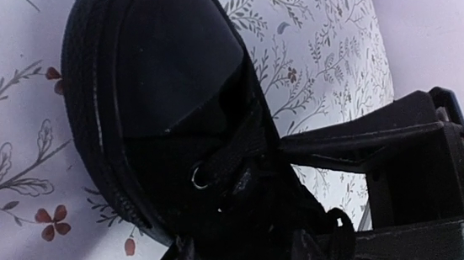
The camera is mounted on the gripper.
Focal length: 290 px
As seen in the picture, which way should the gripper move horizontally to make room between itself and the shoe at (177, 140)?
right
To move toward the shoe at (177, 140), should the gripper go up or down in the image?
up
